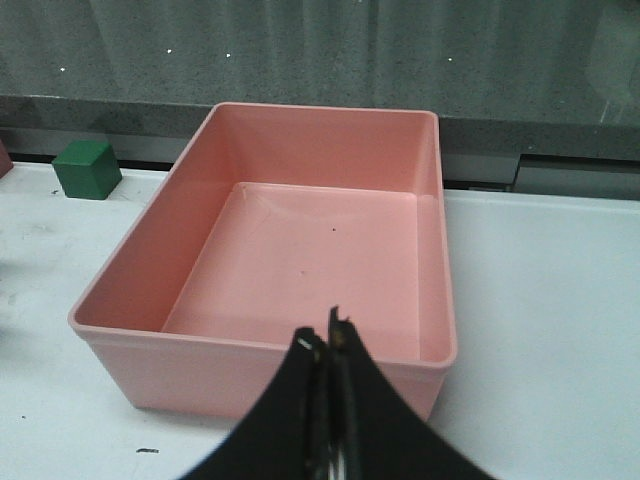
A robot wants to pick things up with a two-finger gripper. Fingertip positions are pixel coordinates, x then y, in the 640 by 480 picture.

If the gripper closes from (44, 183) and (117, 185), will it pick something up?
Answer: Yes

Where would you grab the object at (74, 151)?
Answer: [[53, 174], [120, 181]]

